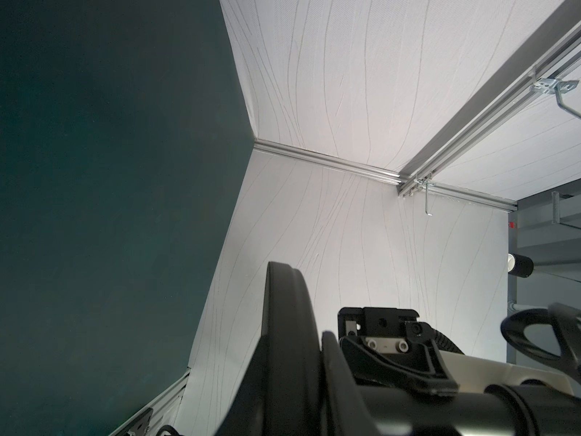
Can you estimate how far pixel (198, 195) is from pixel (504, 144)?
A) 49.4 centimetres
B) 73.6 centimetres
B) 73.6 centimetres

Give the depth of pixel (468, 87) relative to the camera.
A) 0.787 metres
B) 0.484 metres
B) 0.484 metres

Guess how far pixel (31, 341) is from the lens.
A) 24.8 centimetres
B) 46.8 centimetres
A) 24.8 centimetres

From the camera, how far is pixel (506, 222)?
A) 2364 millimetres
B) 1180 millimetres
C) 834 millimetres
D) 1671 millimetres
C) 834 millimetres

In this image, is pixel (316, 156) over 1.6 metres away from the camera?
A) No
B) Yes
A) No

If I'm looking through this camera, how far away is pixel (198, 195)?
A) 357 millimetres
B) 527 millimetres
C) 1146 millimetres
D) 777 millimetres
B) 527 millimetres

